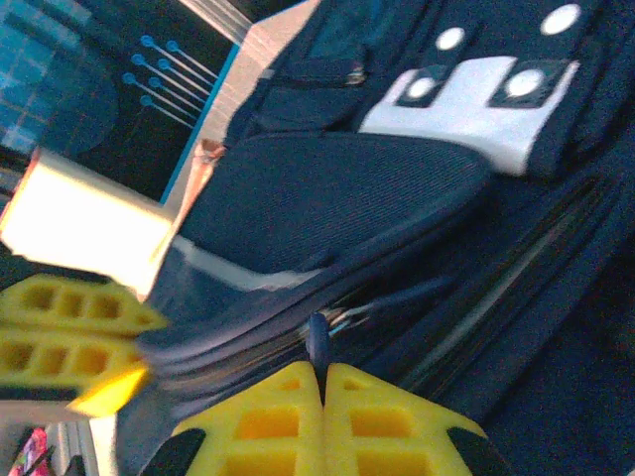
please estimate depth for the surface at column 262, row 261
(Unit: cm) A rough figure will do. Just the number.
20
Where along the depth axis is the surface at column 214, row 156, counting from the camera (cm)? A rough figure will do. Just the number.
50
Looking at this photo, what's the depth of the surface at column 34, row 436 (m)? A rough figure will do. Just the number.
0.65
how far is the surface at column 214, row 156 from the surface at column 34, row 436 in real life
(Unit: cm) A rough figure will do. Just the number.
58
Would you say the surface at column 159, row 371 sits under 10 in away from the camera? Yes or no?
yes
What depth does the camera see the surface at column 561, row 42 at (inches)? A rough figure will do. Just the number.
7
